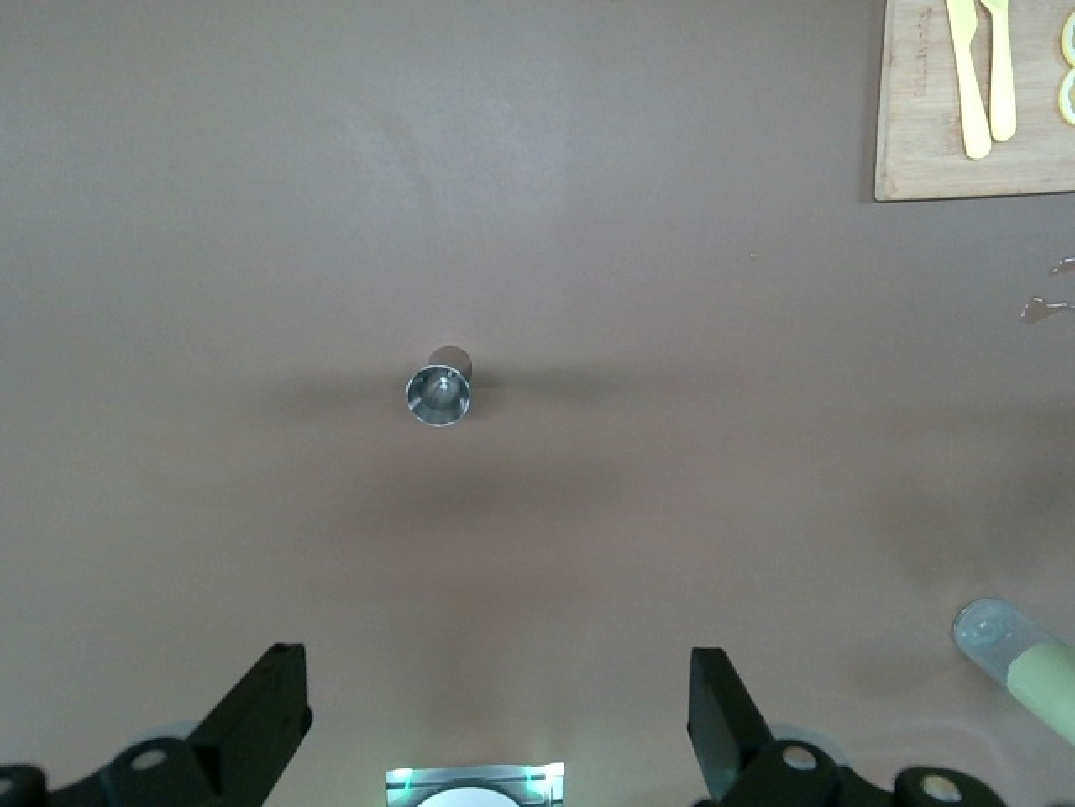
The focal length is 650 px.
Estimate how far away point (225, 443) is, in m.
0.603
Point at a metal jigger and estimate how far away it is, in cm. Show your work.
Pixel: (439, 390)
Edges: (407, 386), (469, 386)
Apparent size = 469 - 407 = 62 px
Physical size ≈ 4.7 cm
Distance from the camera = focal length × physical size / apparent size = 650 × 4.7 / 62 = 49.3 cm
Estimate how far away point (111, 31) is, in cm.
50.9
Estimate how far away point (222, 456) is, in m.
0.606
